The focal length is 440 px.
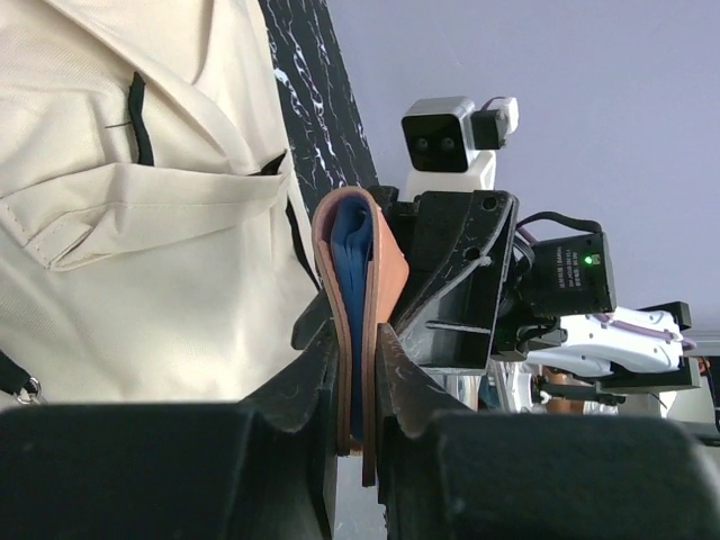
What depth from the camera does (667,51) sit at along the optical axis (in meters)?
0.551

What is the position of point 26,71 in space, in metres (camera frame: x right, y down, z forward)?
(-0.148, -0.089, 0.191)

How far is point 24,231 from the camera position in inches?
7.50

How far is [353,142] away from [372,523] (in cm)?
53.2

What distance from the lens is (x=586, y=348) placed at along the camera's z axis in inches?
16.88

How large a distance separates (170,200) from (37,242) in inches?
2.50

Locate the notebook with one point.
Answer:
(388, 264)

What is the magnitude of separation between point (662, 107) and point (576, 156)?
118 mm

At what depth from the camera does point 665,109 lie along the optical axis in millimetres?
585

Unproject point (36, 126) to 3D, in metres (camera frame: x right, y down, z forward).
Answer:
(-0.145, -0.066, 0.193)

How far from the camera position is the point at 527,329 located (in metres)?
0.347

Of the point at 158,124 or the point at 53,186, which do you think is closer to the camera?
the point at 53,186

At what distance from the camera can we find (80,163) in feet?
0.672

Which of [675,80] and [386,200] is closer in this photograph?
[386,200]

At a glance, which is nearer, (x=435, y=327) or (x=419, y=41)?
(x=435, y=327)

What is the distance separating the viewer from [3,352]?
0.657 feet

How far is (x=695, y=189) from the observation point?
62.6cm

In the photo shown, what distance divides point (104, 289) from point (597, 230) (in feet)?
0.996
